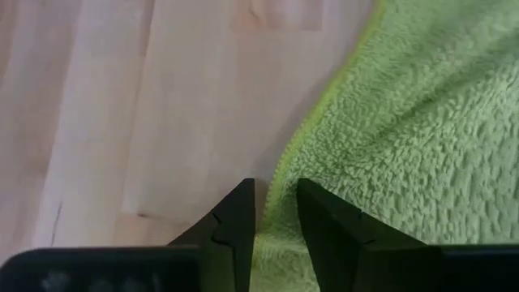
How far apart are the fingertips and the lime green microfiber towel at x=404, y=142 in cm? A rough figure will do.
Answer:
5 centimetres
